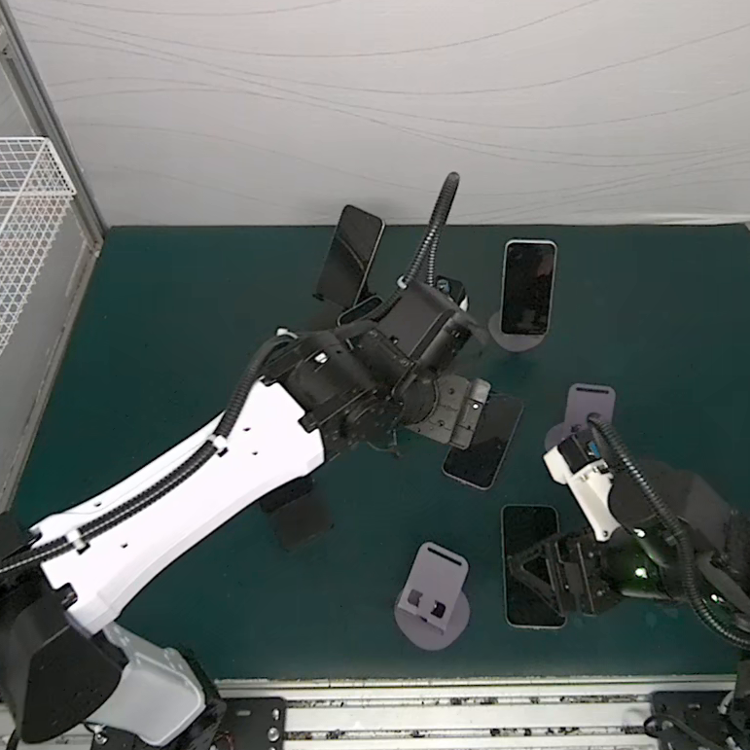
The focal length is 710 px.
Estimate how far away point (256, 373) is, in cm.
50.4
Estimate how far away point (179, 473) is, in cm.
44.5
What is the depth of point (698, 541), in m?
0.500
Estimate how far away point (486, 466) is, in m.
0.943
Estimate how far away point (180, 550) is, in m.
0.453
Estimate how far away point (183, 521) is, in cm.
43.9
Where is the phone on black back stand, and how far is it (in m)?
(349, 245), 1.387 m
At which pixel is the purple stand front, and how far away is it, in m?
(433, 610), 0.784 m
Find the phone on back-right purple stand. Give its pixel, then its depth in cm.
(528, 300), 103.3 cm
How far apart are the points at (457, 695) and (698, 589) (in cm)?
39.0
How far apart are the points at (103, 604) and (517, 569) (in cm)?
39.0
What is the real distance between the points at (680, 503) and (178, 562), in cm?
34.6
